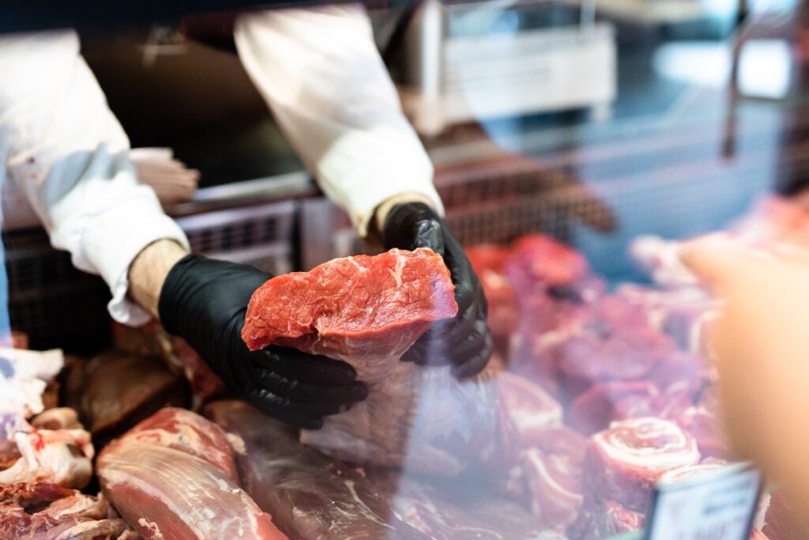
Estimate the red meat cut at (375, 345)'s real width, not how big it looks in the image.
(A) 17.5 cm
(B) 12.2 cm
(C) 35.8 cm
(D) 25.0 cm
A
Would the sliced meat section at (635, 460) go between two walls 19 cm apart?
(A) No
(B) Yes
B
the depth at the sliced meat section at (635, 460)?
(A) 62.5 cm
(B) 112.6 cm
B
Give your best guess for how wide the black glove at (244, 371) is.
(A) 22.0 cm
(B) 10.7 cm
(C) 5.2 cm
B
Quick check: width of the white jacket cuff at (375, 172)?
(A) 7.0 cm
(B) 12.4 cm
B
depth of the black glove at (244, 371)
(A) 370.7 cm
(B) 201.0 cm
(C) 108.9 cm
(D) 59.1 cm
C
